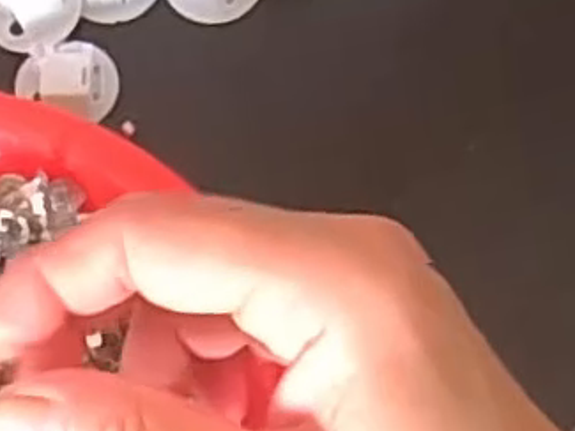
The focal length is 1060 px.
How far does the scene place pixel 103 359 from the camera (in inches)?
8.78

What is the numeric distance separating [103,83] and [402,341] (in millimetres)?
185

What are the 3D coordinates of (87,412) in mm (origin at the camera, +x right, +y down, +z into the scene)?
(-38, 37, 196)

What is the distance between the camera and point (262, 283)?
18.9cm

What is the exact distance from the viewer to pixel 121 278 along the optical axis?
0.648 feet

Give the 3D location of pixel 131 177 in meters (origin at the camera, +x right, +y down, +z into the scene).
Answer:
(-0.046, -0.011, 0.310)

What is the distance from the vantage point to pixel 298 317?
0.188 metres

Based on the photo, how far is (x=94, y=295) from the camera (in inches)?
7.87

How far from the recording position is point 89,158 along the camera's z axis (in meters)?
0.311

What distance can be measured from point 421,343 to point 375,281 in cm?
1.3

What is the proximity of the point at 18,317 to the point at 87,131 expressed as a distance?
0.120 m

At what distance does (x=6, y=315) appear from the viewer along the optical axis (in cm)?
20.1

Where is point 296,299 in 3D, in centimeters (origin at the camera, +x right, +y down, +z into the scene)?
(0.1, 1.5, 18.8)

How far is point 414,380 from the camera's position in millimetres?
185

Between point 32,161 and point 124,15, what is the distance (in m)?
0.068

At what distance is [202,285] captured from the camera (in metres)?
0.192

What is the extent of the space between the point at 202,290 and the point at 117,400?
0.027 metres
